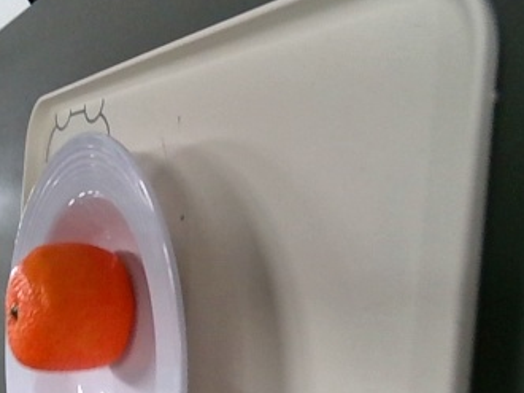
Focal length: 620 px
For a person standing where the camera is and facing the same way, which hand, left or right, is farther from the plate located at [94, 196]?

right

Would you be wrong to say the orange located at [69, 306] is in neither the centre nor the left of the picture?

yes

